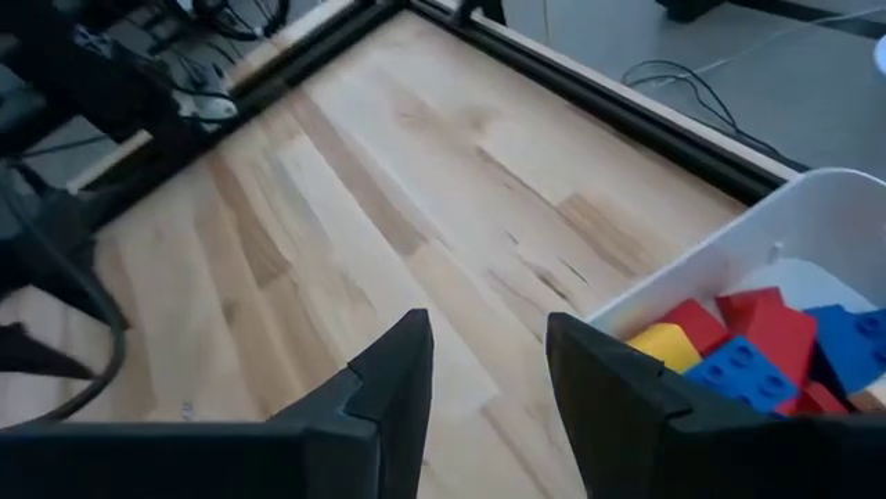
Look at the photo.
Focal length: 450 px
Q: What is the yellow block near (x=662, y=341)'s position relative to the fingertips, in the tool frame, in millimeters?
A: 101 mm to the right; 70 mm down; 107 mm forward
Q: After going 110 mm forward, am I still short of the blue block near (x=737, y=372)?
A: No
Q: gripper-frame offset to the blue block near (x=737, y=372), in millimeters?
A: 123 mm to the right; 69 mm down; 78 mm forward
